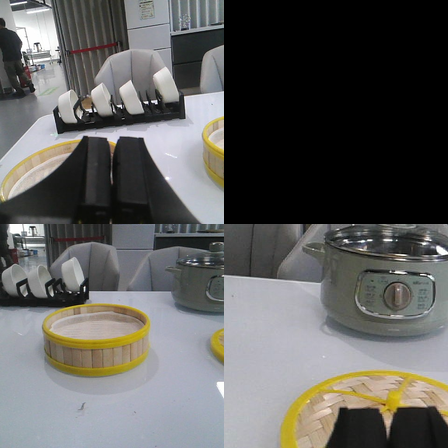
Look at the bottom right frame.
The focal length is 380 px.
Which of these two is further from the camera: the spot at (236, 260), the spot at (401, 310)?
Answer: I'd go with the spot at (236, 260).
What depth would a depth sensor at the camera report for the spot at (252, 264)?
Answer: The depth is 157.0 cm.
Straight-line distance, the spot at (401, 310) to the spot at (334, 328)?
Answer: ~13.8 cm
